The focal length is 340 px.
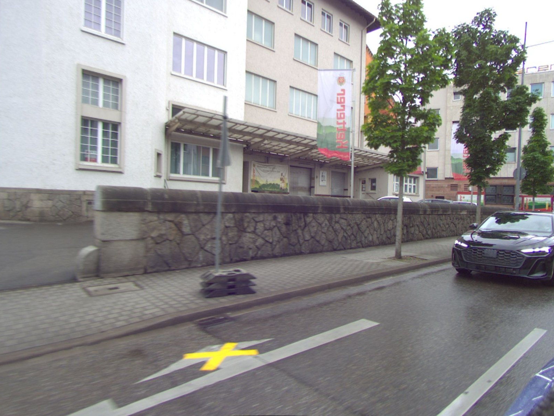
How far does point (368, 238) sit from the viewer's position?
11459mm

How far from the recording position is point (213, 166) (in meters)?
21.0

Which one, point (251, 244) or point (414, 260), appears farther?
point (414, 260)

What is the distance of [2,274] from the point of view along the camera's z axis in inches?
230

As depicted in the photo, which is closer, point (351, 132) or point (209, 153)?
point (351, 132)

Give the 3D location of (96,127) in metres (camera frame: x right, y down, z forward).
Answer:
(-7.67, -3.28, 14.41)

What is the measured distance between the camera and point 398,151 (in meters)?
9.03

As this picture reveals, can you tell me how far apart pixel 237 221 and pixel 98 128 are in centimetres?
995

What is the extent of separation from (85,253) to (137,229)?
95cm

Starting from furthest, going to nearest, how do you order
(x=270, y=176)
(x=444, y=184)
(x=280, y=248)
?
(x=444, y=184), (x=270, y=176), (x=280, y=248)

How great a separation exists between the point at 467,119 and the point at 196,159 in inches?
548

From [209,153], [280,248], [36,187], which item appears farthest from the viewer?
[209,153]

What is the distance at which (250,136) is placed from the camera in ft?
69.4

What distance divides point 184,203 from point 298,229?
11.3ft

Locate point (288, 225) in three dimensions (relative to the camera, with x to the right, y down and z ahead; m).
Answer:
(0.30, 0.43, 9.03)

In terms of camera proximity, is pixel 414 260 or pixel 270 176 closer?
pixel 414 260

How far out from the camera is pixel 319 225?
387 inches

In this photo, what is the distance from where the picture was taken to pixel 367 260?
8572mm

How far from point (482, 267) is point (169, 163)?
15.4 m

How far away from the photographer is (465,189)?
36579mm

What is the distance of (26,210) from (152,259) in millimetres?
9520

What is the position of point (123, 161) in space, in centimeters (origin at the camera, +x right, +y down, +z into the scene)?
(-672, -197, 1493)

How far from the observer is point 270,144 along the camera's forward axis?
2292 cm
